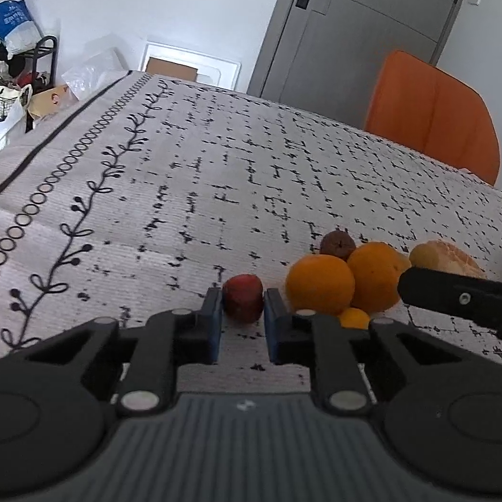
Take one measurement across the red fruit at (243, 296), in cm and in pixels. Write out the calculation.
True span ≈ 2.0 cm
Endpoints: (243, 274), (243, 323)
Span in the image = 323 − 274 = 49 px
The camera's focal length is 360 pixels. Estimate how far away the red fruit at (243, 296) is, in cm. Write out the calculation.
Depth = focal length × true span ÷ span in the image = 360 × 2.0 ÷ 49 = 14.7 cm
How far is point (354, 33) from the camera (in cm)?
150.2
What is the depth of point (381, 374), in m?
0.08
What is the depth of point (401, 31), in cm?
148.4
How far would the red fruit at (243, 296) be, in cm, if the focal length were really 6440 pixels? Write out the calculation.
Depth = focal length × true span ÷ span in the image = 6440 × 2.0 ÷ 49 = 262.9 cm
